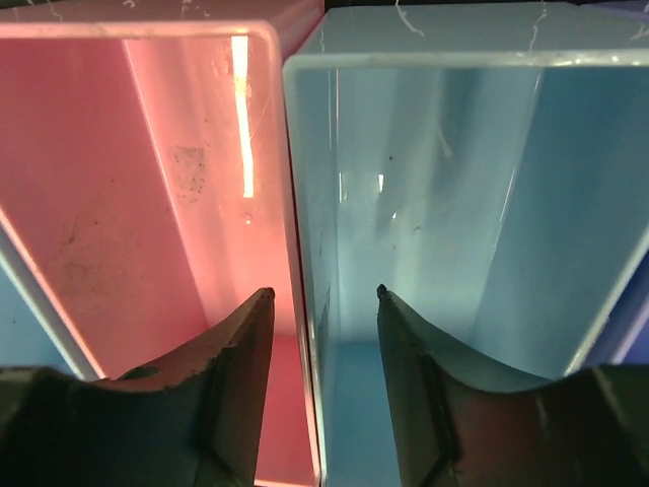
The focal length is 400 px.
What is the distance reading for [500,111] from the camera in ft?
0.44

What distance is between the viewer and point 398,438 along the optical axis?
0.372 feet

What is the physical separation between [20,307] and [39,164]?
0.378ft

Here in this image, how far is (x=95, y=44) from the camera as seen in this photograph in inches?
4.68

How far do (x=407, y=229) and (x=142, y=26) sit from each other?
12.3cm

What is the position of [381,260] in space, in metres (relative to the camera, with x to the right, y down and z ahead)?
(0.024, 0.006, 0.177)

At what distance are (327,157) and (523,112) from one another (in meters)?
0.07

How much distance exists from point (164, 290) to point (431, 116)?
0.13m

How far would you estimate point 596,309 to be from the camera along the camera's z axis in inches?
3.82

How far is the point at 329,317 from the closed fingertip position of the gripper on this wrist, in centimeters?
0.8

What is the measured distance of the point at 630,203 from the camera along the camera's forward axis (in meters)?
0.09

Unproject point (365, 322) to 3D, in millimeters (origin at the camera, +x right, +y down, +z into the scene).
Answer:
(19, 38, 203)

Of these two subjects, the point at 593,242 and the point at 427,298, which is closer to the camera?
the point at 593,242

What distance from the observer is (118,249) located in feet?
0.45

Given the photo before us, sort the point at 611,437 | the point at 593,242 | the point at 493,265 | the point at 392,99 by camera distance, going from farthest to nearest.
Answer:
the point at 493,265 → the point at 392,99 → the point at 593,242 → the point at 611,437

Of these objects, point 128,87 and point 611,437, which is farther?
point 128,87

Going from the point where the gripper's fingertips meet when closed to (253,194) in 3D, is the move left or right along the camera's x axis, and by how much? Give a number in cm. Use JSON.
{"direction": "left", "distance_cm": 2.9}

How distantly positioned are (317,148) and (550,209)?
76 mm

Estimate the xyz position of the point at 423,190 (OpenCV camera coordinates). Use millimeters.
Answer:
(37, -22, 155)

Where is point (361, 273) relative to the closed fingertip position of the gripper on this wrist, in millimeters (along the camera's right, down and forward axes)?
(17, -8, 33)

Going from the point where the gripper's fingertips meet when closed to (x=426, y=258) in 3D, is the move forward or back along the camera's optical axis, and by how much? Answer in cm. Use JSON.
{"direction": "forward", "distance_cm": 2.5}

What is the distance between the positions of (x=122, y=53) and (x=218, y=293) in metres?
0.11

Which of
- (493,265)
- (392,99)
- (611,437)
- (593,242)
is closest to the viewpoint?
(611,437)

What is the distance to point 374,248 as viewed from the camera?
17.4 cm

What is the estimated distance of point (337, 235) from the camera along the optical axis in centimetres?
17.1

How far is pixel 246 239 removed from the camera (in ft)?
0.58

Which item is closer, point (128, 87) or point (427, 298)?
point (128, 87)
